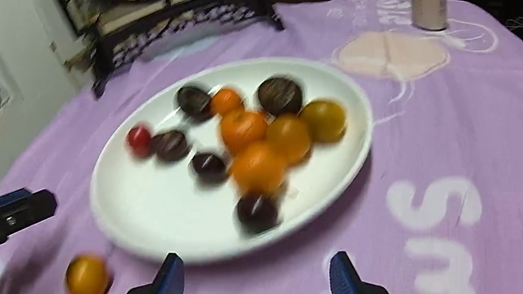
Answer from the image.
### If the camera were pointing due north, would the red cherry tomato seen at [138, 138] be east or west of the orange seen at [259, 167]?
west

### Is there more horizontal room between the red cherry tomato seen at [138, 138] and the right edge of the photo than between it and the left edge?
yes

